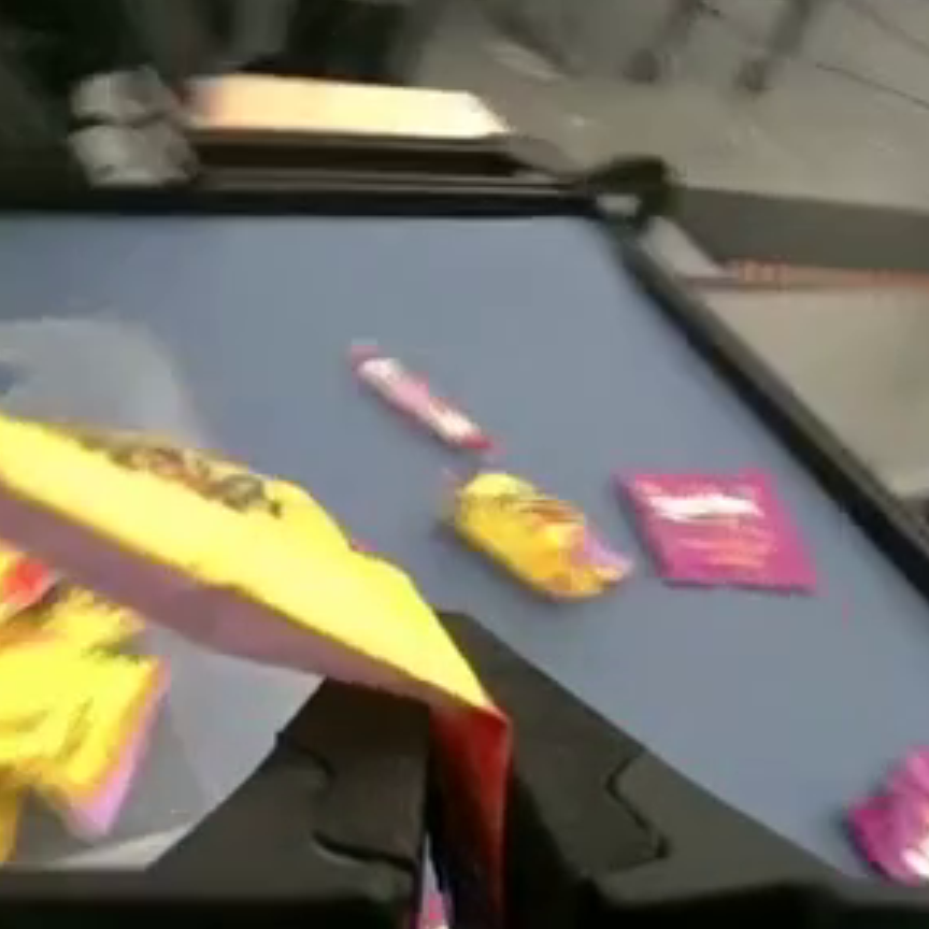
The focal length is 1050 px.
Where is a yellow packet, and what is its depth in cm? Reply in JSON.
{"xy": [514, 524], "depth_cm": 44.3}
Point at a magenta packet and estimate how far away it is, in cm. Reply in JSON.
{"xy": [717, 527], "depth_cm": 50.4}
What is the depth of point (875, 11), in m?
4.49
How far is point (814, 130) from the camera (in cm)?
366.5
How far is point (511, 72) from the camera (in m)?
3.29
